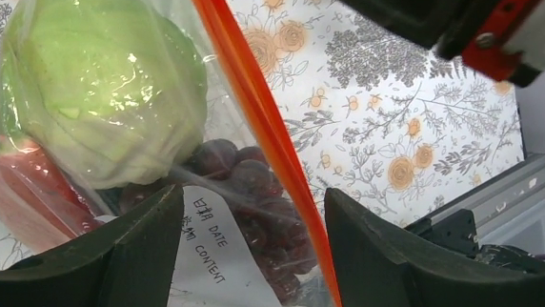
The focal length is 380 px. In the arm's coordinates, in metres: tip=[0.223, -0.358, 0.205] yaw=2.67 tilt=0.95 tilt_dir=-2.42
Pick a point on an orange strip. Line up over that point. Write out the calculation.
Orange strip: pixel (243, 73)
Spot straight below the gripper: (154, 168)
Offset right in the picture ≈ -0.017 m (as if seen from straight overhead; perspective puts the point's pixel right of the landing spot)
Offset up in the picture ≈ 0.042 m
Picture right, in the arm's axes = (cos(yaw), sin(yaw)) = (cos(2.67), sin(2.67)) = (-0.891, 0.454)
Picture up, in the arm's axes = (-sin(yaw), cos(yaw)) = (-0.454, -0.891)
Move = offset right × picture right + offset up × picture up = -0.017 × (-0.891, 0.454) + 0.042 × (-0.454, -0.891) = (-0.004, -0.045) m
Goal = tip + move = (0.223, -0.358) + (-0.004, -0.045) = (0.219, -0.403) m
Distance to move = √((-0.004)² + (-0.045)²) = 0.045 m
Lined up already (within 0.02 m)? 0.045 ≥ 0.02, so no
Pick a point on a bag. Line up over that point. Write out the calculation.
Bag: pixel (123, 91)
Spot straight below the gripper: (154, 168)
Offset right in the picture ≈ -0.045 m
Offset up in the picture ≈ 0.042 m
Picture right, in the arm's axes = (cos(yaw), sin(yaw)) = (cos(2.67), sin(2.67)) = (-0.891, 0.454)
Picture up, in the arm's axes = (-sin(yaw), cos(yaw)) = (-0.454, -0.891)
Move = offset right × picture right + offset up × picture up = -0.045 × (-0.891, 0.454) + 0.042 × (-0.454, -0.891) = (0.021, -0.058) m
Goal = tip + move = (0.223, -0.358) + (0.021, -0.058) = (0.244, -0.416) m
Distance to move = √(0.021² + (-0.058)²) = 0.062 m
Lined up already (within 0.02 m)? 0.062 ≥ 0.02, so no
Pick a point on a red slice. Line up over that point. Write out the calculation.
Red slice: pixel (36, 202)
Spot straight below the gripper: (154, 168)
Offset right in the picture ≈ -0.078 m
Offset up in the picture ≈ -0.005 m
Picture right, in the arm's axes = (cos(yaw), sin(yaw)) = (cos(2.67), sin(2.67)) = (-0.891, 0.454)
Picture up, in the arm's axes = (-sin(yaw), cos(yaw)) = (-0.454, -0.891)
Move = offset right × picture right + offset up × picture up = -0.078 × (-0.891, 0.454) + (-0.005) × (-0.454, -0.891) = (0.072, -0.031) m
Goal = tip + move = (0.223, -0.358) + (0.072, -0.031) = (0.295, -0.389) m
Distance to move = √(0.072² + (-0.031)²) = 0.078 m
Lined up already (within 0.02 m)? 0.078 ≥ 0.02, so no
